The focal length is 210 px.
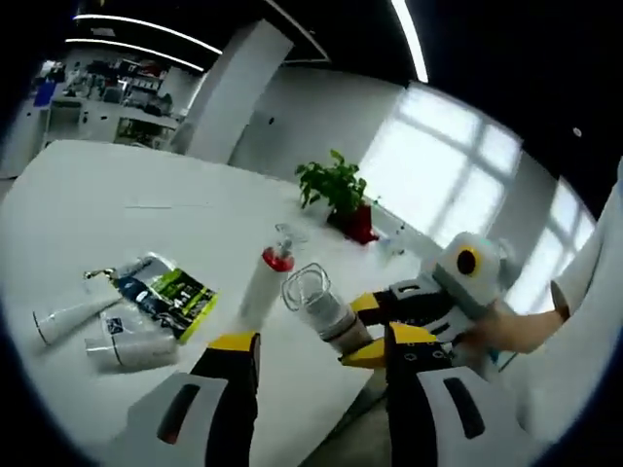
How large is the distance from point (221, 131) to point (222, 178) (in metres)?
2.179

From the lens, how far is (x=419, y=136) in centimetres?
211.7

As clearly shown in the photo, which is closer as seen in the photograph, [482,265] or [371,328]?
[482,265]

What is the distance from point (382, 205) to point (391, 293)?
2362 mm

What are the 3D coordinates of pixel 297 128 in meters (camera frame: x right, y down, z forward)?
(-0.286, -1.617, 2.906)

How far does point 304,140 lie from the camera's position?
112.56 inches

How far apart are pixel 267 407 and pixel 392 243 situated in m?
1.187

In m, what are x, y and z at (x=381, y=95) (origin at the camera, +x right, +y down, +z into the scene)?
(0.900, -1.898, 2.290)

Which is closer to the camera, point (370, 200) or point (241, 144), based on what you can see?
point (370, 200)

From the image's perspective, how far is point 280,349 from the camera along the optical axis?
281mm

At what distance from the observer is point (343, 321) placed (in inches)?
4.86

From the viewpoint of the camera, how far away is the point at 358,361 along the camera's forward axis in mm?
127

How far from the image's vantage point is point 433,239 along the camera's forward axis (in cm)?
210.4

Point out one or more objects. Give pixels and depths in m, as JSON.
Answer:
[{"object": "green sachet", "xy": [180, 293], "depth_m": 0.262}, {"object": "potted plant", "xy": [336, 190], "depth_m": 0.957}, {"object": "red collar", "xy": [276, 261], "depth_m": 0.257}]

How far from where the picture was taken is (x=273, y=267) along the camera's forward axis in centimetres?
25.4

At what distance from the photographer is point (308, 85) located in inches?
110.41

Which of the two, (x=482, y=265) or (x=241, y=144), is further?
(x=241, y=144)

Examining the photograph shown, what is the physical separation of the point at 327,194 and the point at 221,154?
2484 millimetres
